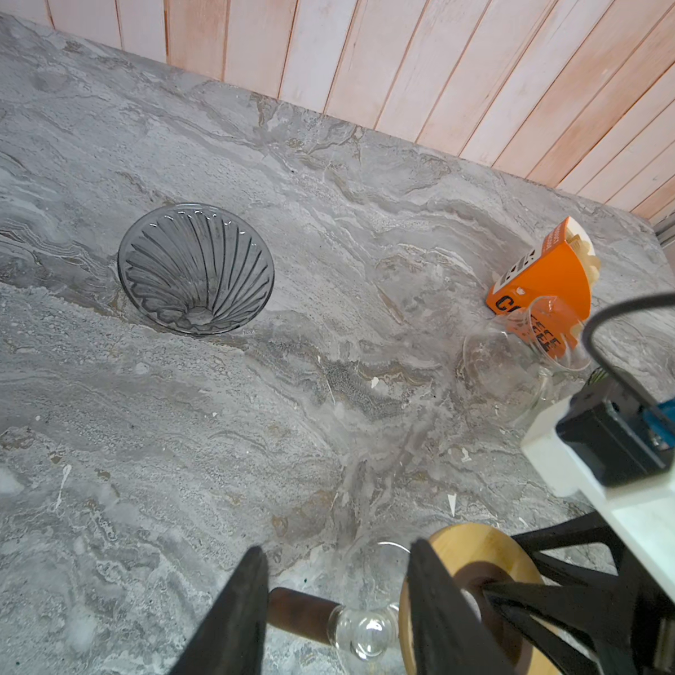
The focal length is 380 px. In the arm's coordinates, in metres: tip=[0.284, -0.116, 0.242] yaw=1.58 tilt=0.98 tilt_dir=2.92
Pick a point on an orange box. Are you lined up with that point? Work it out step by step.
Orange box: at (542, 276)
Spot straight below the gripper: (237, 562)
Error right in the picture ~ 0.300 m
Error up in the picture ~ 0.262 m
Picture right, in the arm's axes = (cos(yaw), sin(yaw)) = (cos(1.58), sin(1.58)) = (-0.009, 1.000)
Picture up, in the arm's axes = (-sin(yaw), cos(yaw)) = (-1.000, -0.009)
Move = error right * picture right + error up * picture up = 0.300 * (-0.009, 1.000) + 0.262 * (-1.000, -0.009) = (-0.265, 0.298) m
Goal = tip + move = (0.284, -0.116) + (-0.265, 0.298) = (0.019, 0.182) m
Distance to move = sqrt((-0.265)**2 + 0.298**2) = 0.399 m
Lined up (within 0.02 m)? 0.399 >= 0.02, so no
